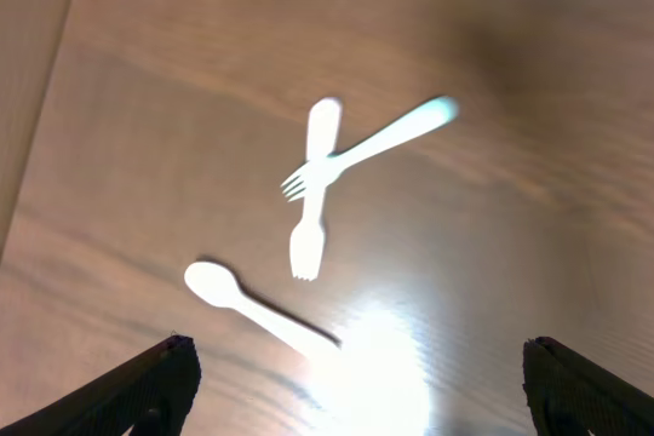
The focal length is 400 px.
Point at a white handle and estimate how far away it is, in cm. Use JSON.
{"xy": [436, 113], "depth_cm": 32.4}
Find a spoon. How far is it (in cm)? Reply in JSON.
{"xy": [210, 279], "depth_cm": 37.3}
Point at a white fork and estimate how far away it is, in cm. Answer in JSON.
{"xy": [307, 241], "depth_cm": 34.8}
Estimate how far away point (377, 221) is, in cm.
34.2
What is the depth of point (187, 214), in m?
0.377
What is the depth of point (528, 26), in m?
0.313
